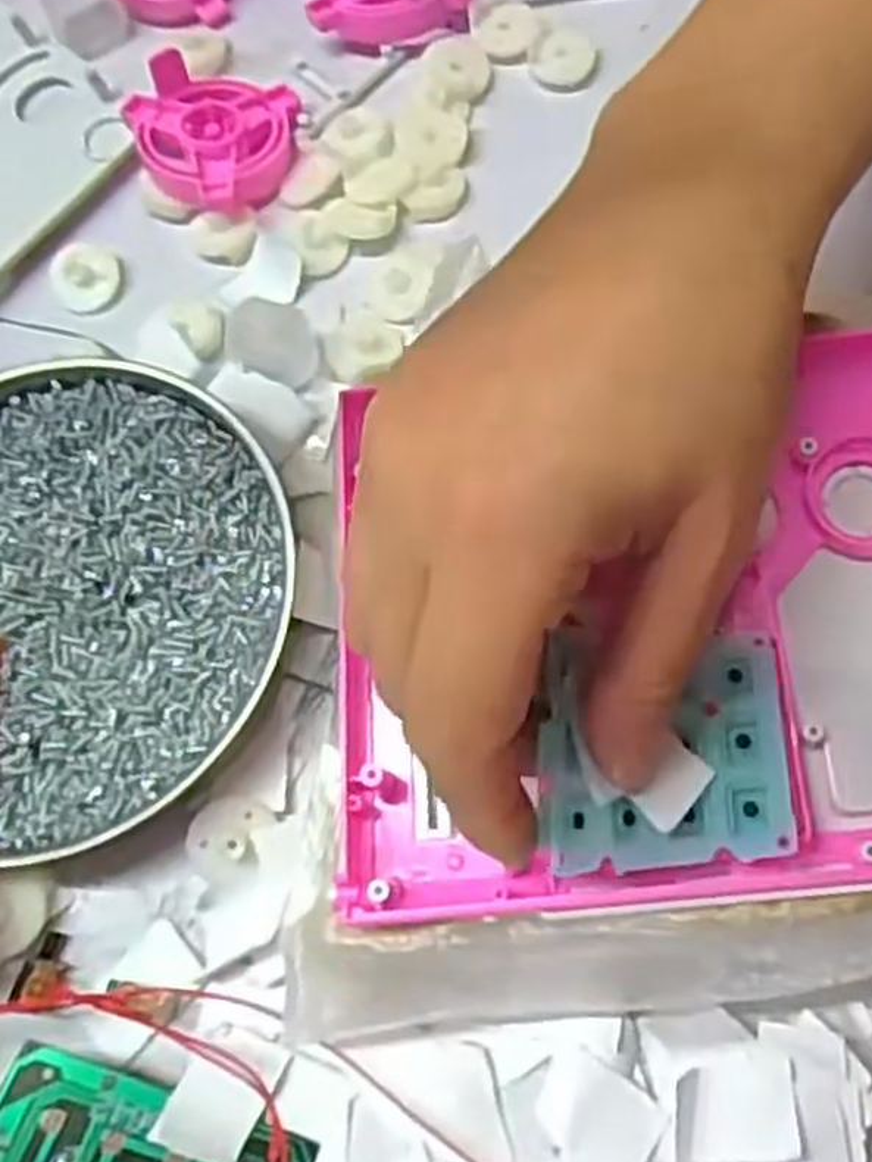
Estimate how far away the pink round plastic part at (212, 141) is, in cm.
34.4
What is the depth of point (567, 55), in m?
0.36
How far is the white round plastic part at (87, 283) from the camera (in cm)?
34.1
